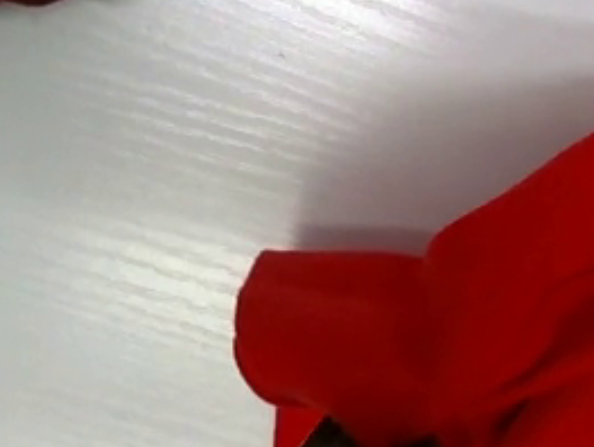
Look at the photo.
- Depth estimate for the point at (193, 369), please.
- approx. 0.20 m
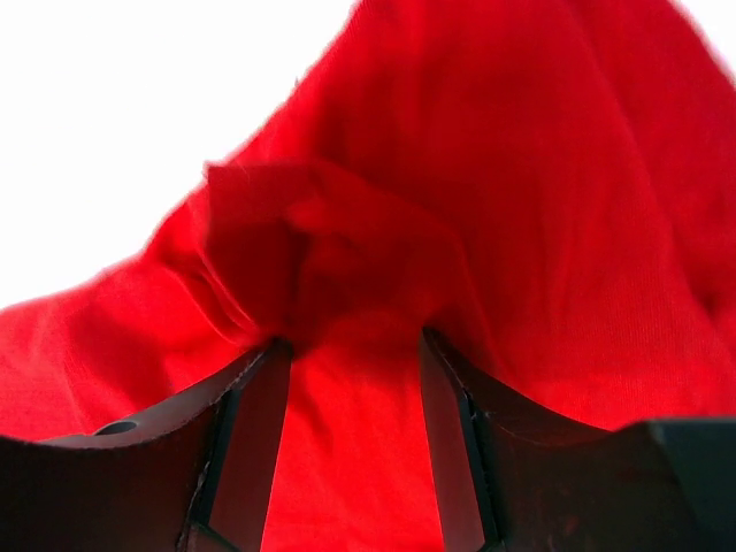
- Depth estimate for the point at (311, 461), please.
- approx. 0.18 m
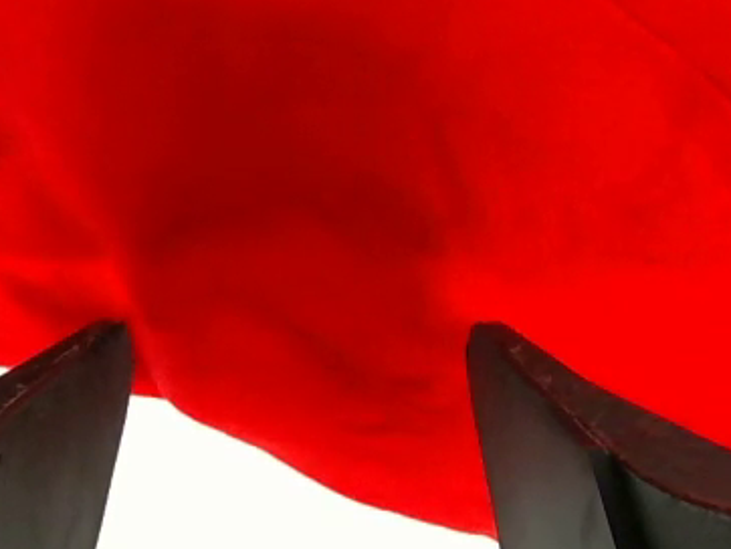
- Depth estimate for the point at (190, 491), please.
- approx. 0.22 m
